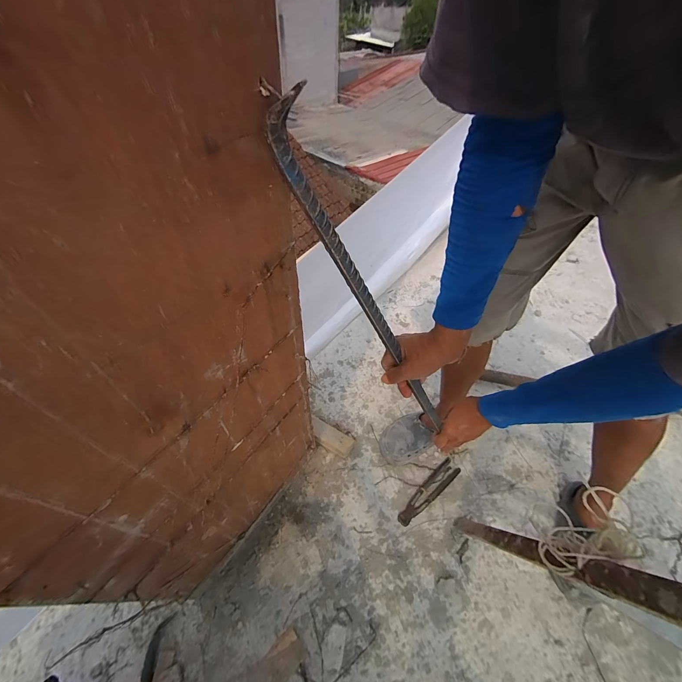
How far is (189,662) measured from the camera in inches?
23.84

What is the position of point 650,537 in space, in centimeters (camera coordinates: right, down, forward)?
(76.4, 48.4, 75.6)

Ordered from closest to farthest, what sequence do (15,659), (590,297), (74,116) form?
(74,116), (15,659), (590,297)

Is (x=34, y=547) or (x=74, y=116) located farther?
(x=34, y=547)

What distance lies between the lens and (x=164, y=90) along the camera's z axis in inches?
7.24

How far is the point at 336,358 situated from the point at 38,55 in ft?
3.152

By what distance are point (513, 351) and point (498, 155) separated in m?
0.973

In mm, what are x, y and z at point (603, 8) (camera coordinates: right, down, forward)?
(153, -195, 176)

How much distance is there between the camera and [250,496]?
627mm

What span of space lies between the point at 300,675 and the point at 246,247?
0.801m

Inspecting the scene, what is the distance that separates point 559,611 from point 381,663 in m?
0.404

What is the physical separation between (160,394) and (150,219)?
168 mm

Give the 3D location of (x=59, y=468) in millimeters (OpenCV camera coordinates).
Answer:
(-228, 103, 250)

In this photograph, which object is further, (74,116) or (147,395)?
(147,395)

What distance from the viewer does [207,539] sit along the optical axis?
21.80 inches

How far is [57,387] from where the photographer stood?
0.216 metres

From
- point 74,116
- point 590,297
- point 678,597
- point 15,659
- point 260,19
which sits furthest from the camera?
point 590,297

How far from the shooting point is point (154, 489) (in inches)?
14.08

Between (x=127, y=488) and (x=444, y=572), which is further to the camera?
(x=444, y=572)

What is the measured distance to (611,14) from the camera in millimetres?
178

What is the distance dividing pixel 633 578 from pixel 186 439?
1.557ft

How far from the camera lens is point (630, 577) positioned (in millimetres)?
290

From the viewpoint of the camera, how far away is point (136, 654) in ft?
2.014
